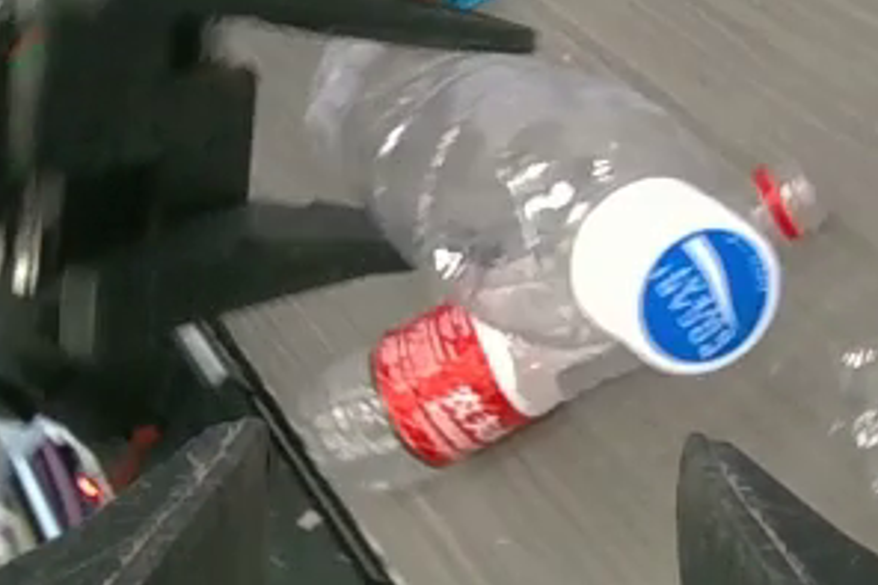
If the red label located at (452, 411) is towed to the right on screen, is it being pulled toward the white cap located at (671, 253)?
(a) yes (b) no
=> a
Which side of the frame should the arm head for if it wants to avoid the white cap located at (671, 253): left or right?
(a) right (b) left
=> b
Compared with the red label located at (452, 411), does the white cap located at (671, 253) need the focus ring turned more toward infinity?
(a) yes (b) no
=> b
